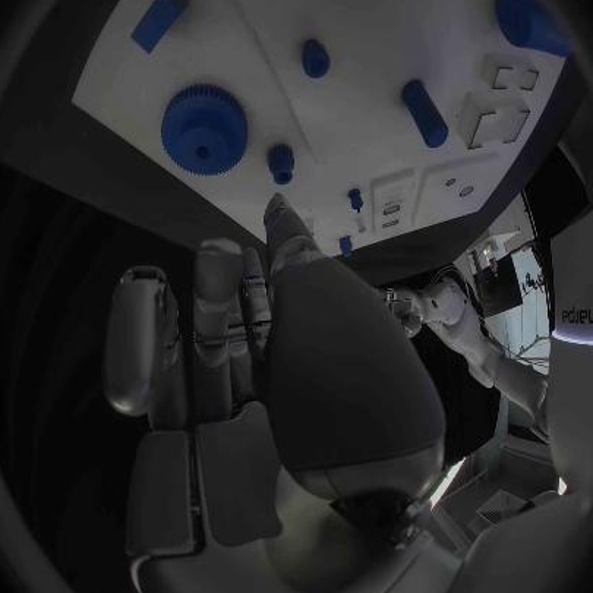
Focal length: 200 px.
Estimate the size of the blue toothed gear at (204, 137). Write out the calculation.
Actual size ≈ 5.3 cm
Edges: (204, 84), (204, 176)
Size in pixels = 176 - 84 = 92 px
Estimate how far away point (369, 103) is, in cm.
10.4
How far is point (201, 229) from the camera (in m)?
0.23
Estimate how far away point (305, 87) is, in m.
0.09
